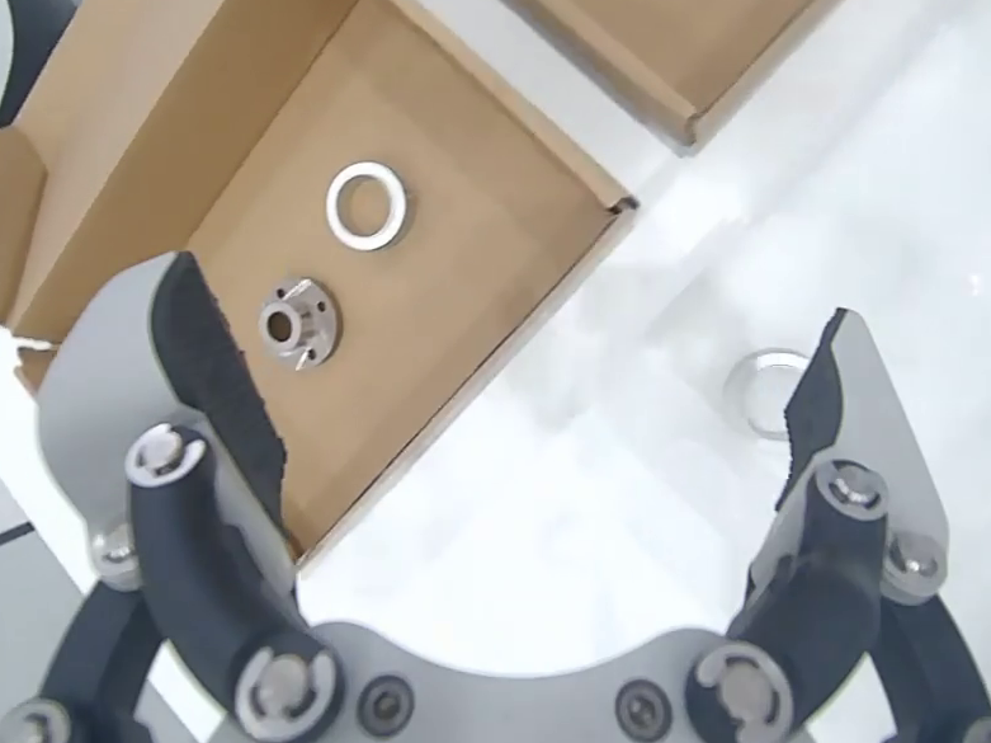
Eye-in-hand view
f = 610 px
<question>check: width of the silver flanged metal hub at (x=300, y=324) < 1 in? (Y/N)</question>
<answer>N</answer>
